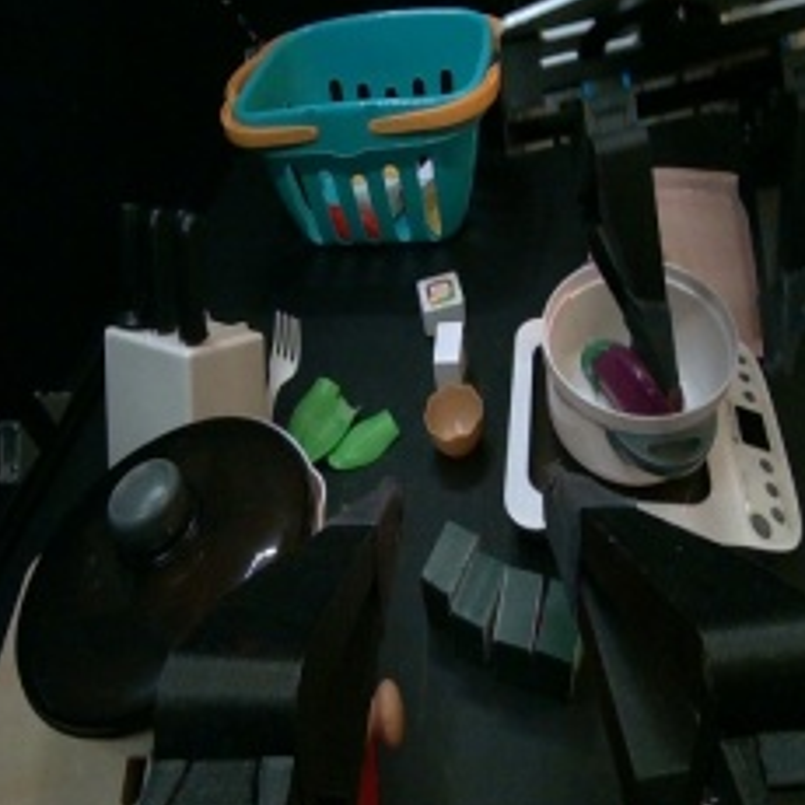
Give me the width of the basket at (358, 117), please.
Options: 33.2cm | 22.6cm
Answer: 22.6cm
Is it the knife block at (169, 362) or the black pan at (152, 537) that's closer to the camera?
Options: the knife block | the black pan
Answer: the black pan
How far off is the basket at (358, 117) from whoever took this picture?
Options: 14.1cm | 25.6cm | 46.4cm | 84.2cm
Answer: 46.4cm
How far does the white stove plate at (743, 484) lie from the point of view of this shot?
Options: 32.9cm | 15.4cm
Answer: 32.9cm
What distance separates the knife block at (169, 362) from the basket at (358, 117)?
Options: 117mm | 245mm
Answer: 245mm
